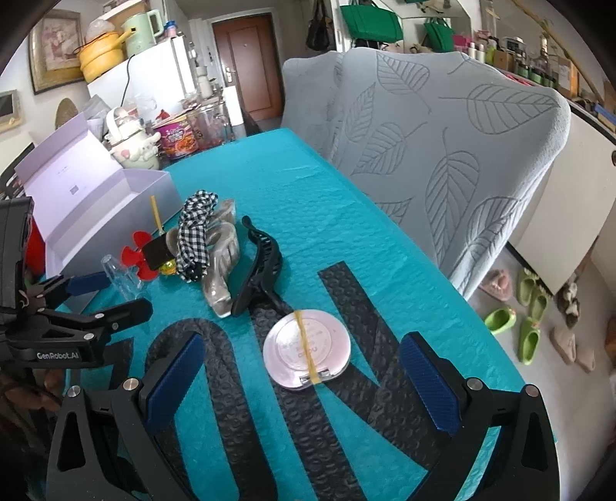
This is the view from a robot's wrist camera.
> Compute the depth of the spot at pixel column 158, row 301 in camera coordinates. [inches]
7.5 in
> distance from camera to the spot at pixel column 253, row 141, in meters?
0.389 m
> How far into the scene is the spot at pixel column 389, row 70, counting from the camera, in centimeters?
30.6 cm
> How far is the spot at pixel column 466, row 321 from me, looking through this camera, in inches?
5.2 in
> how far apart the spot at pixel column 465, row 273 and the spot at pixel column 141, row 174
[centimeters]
51.9 cm
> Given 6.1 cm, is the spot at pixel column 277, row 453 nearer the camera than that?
nope
